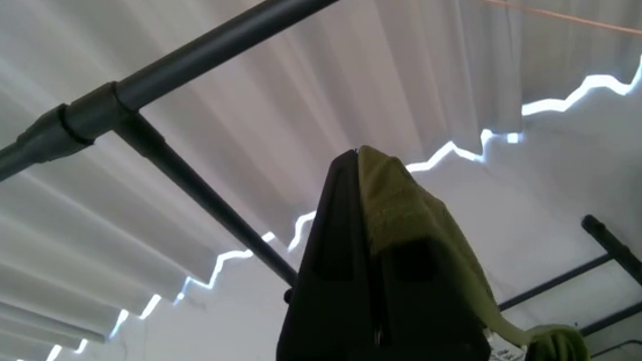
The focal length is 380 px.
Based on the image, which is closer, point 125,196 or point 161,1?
point 161,1

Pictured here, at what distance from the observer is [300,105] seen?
1.141m

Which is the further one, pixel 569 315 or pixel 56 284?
pixel 56 284

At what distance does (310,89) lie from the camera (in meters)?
1.102

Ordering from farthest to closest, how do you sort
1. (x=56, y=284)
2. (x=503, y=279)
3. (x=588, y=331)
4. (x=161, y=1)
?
(x=56, y=284) → (x=503, y=279) → (x=588, y=331) → (x=161, y=1)

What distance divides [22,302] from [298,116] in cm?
118.6

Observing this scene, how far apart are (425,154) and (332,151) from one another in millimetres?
392

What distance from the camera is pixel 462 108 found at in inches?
50.48

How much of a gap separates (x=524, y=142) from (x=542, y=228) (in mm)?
359

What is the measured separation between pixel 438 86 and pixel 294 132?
499 millimetres

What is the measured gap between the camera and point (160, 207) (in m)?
1.302

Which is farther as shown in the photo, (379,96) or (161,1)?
(379,96)

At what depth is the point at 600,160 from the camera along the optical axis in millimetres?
1242

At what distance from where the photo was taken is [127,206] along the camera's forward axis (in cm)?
124.2

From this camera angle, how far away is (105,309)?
1552mm

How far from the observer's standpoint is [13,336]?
1.497 meters

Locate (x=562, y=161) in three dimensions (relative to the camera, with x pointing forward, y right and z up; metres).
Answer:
(1.292, 0.845, 0.065)

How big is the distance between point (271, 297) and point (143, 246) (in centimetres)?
49.8

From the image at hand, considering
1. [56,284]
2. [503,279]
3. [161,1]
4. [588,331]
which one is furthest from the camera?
[56,284]

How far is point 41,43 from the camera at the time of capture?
823mm

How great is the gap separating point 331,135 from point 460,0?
0.543 meters

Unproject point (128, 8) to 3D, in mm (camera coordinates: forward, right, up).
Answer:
(833, -430, 385)

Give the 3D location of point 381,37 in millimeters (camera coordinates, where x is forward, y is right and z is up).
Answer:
(1042, 170, 400)
